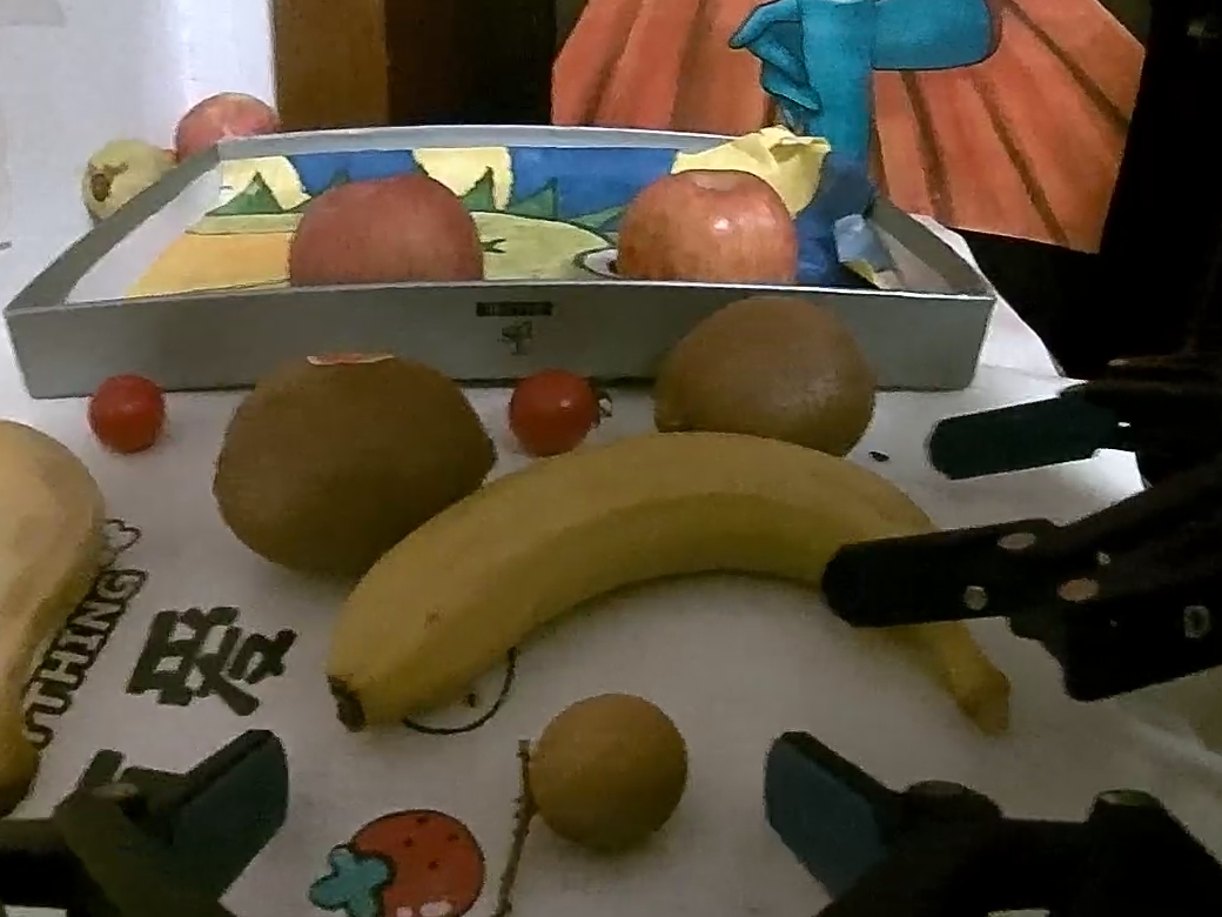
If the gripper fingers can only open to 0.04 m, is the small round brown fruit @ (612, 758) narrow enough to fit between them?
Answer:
Yep
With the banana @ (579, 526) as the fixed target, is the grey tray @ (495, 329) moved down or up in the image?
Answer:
down
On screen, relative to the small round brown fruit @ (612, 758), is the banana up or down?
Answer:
up
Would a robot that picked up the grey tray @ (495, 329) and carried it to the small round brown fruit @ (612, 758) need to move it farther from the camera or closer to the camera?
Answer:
closer
